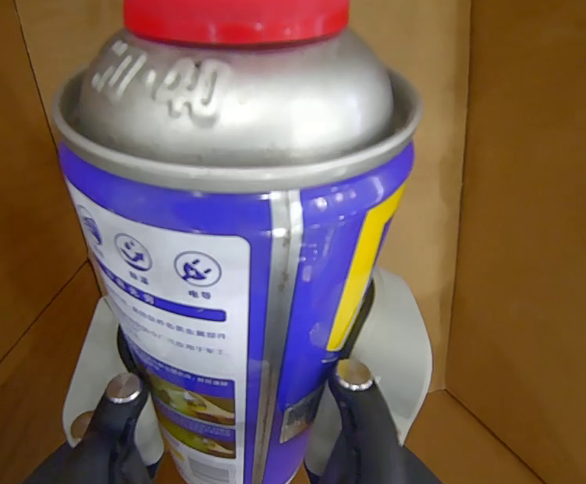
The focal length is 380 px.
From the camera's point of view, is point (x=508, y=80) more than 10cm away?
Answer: Yes.
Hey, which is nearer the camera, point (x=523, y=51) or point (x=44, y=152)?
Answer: Point (x=44, y=152).
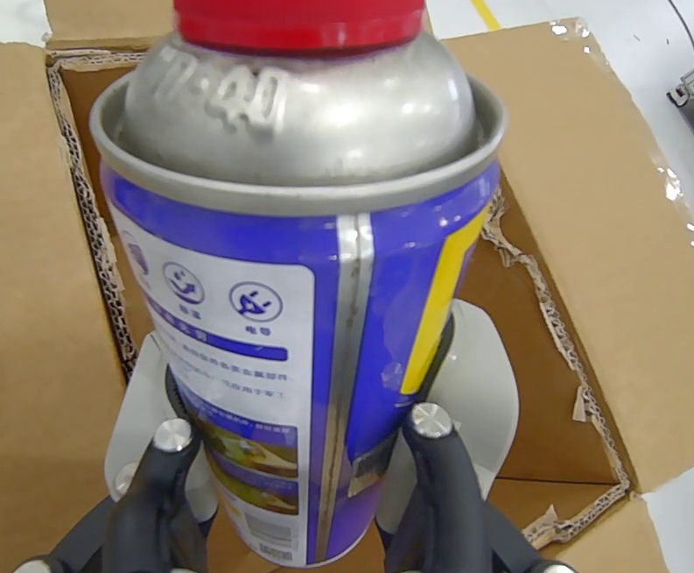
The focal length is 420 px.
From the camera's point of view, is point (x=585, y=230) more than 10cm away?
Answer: Yes.
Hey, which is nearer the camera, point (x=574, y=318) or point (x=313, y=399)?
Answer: Point (x=313, y=399).
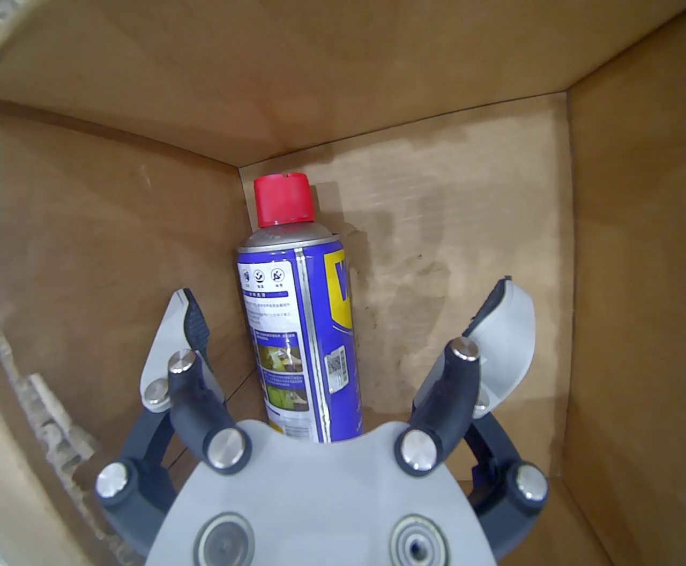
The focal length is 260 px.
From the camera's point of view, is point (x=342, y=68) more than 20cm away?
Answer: No.
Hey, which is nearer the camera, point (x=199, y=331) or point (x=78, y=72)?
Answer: Point (x=78, y=72).
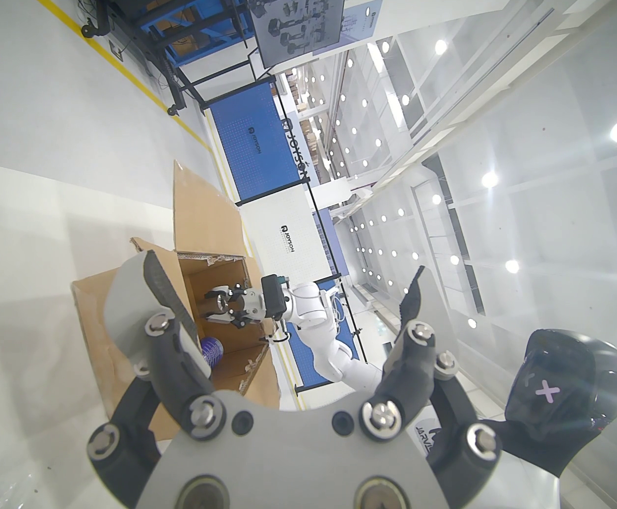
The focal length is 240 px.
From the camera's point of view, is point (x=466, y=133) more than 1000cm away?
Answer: No.
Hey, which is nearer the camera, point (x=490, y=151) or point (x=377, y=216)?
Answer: Point (x=490, y=151).
